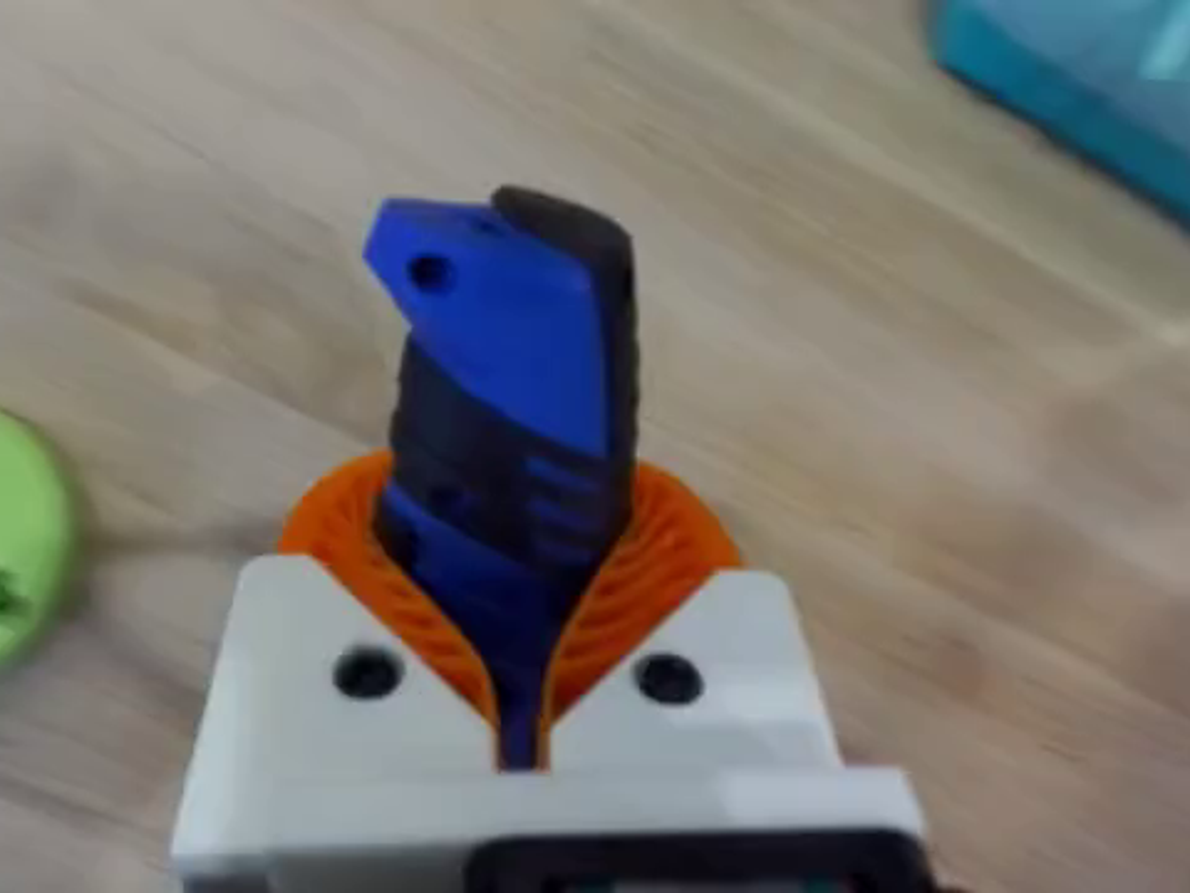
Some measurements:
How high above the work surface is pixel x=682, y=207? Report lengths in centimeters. 0.0 cm
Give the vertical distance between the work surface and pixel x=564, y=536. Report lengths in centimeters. 16.5 cm
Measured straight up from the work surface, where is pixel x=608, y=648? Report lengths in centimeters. 18.1 cm
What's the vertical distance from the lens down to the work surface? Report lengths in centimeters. 29.7 cm
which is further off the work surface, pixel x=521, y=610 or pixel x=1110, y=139 pixel x=521, y=610
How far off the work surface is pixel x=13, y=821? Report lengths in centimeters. 0.0 cm
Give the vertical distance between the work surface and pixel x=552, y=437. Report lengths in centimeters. 17.5 cm
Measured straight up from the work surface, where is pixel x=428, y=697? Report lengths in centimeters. 18.9 cm
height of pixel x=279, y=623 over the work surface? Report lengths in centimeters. 17.5 cm
